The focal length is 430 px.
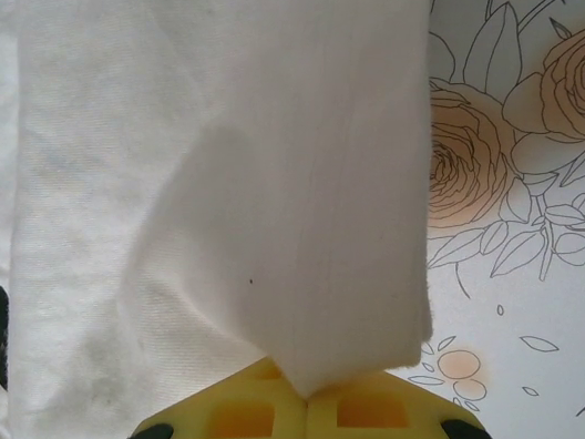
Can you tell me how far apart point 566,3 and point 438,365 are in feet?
0.345

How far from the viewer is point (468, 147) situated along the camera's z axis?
0.356 ft

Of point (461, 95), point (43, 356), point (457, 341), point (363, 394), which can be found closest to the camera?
point (363, 394)

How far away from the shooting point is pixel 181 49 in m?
0.127

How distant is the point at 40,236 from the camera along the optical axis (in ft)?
0.490

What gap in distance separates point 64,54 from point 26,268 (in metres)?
0.074

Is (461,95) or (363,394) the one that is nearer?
(363,394)

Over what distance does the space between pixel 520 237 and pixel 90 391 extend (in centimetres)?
15.0

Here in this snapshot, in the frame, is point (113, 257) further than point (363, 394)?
Yes

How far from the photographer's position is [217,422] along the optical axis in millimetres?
70

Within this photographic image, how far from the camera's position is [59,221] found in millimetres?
149

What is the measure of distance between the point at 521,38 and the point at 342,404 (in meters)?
0.087

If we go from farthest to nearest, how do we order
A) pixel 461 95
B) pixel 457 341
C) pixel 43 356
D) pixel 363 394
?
pixel 43 356, pixel 457 341, pixel 461 95, pixel 363 394

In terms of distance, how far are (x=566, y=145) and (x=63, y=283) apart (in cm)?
15.9

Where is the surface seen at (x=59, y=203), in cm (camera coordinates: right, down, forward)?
(-8.0, -0.6, 14.8)

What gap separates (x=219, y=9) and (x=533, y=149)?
3.57 inches

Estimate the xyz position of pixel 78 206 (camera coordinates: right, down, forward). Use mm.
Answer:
(-73, -4, 148)

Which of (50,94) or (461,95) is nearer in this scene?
(461,95)

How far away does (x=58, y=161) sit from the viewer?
0.145 m

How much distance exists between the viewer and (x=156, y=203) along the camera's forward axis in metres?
0.143

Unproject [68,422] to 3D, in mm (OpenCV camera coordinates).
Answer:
(-80, 73, 157)

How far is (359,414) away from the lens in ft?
0.238

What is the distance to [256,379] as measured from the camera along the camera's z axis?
78 millimetres
